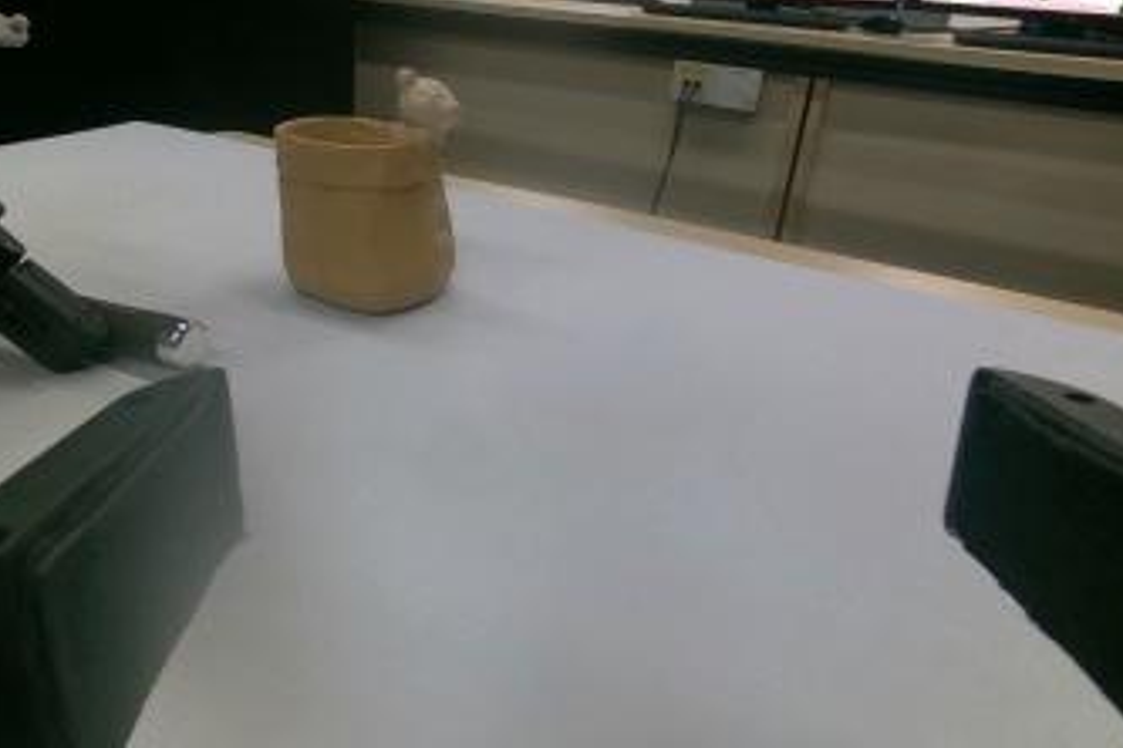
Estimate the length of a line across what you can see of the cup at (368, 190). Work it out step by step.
Physical size ≈ 7.5 cm
Edge pixels: (279, 187), (444, 194)
Size in the image = √((444 − 279)² + (194 − 187)²) = 165 px
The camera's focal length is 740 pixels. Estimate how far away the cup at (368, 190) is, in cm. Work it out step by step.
Depth = focal length × physical size ÷ size in the image = 740 × 7.5 ÷ 165 = 33.6 cm
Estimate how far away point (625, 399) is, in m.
0.289
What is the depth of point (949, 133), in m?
1.313
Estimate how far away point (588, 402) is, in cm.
28.6
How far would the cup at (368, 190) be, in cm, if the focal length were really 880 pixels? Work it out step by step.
Depth = focal length × physical size ÷ size in the image = 880 × 7.5 ÷ 165 = 40.0 cm
